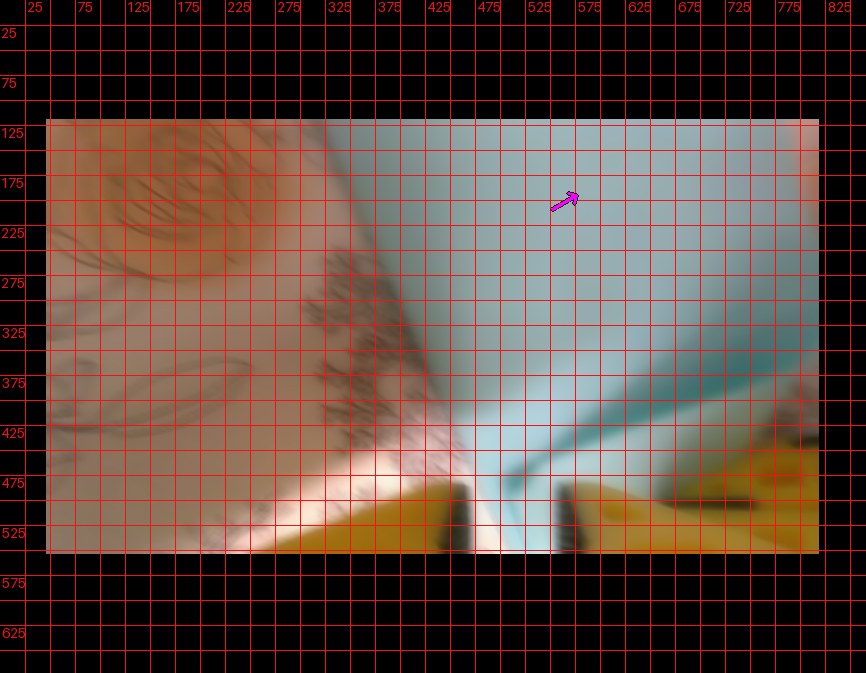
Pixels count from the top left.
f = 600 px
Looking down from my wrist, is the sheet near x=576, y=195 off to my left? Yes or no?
No.
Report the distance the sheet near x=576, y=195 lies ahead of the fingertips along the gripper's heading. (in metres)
Something like 0.039 m.
